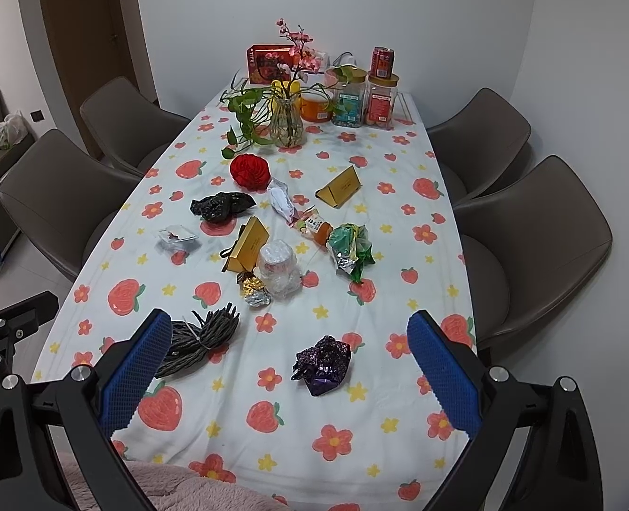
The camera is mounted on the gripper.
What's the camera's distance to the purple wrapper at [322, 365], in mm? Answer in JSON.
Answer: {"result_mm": 385}
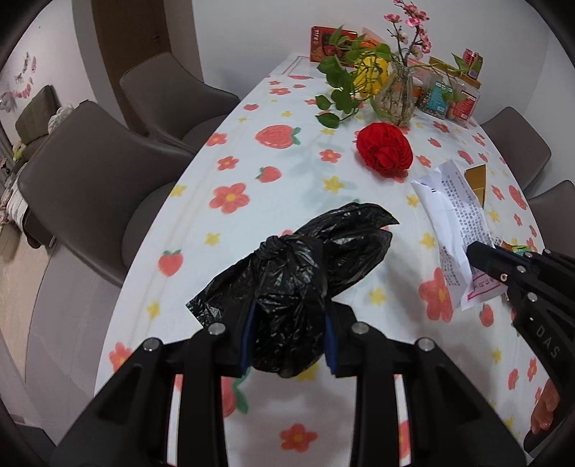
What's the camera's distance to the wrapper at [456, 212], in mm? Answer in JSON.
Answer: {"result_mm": 127}
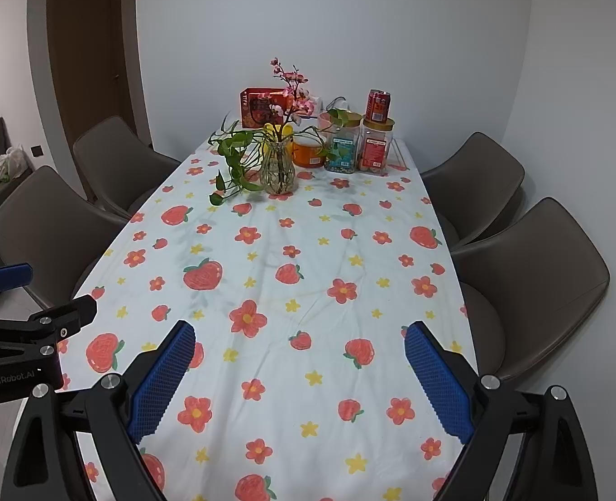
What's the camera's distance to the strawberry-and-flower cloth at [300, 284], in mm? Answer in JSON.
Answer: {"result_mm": 505}
